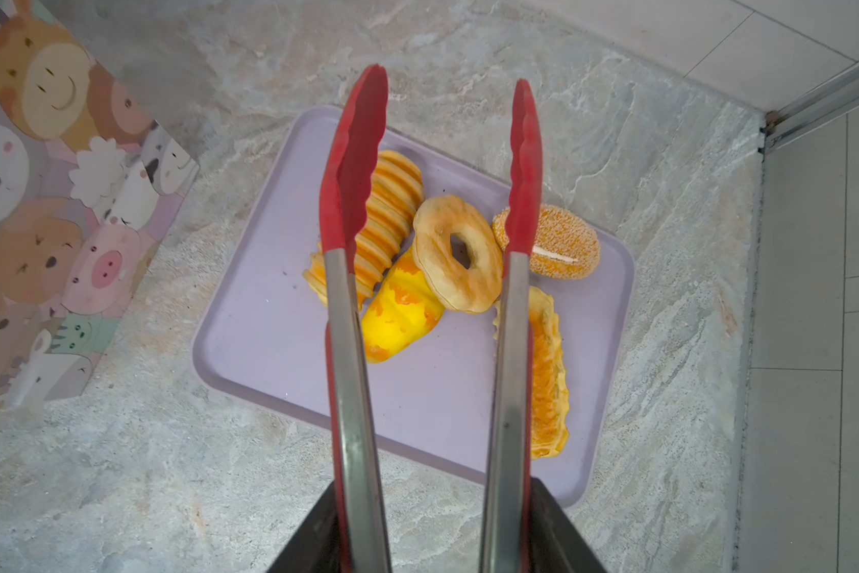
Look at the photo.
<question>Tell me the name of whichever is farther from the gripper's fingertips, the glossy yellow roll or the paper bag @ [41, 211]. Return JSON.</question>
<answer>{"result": "paper bag"}</answer>
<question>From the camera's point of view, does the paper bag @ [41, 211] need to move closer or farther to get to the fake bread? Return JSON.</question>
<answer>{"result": "farther"}</answer>
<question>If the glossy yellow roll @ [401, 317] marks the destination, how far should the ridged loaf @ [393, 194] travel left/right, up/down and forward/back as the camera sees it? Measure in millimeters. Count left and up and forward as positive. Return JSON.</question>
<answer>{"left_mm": -9, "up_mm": -102, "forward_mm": -9}</answer>
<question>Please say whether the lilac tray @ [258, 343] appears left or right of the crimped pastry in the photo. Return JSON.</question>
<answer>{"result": "left"}</answer>
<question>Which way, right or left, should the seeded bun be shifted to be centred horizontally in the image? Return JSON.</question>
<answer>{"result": "left"}</answer>
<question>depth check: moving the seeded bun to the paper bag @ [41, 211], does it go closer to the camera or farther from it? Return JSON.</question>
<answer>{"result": "closer"}</answer>
